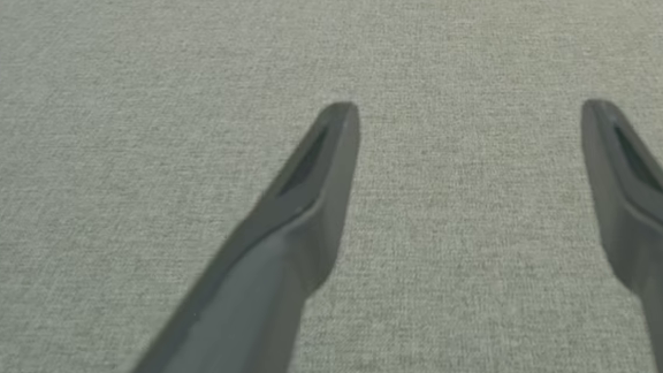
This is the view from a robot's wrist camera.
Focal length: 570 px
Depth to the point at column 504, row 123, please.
0.231 metres

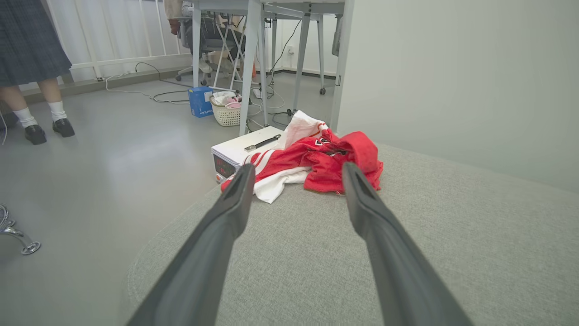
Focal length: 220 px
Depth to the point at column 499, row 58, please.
0.499 metres

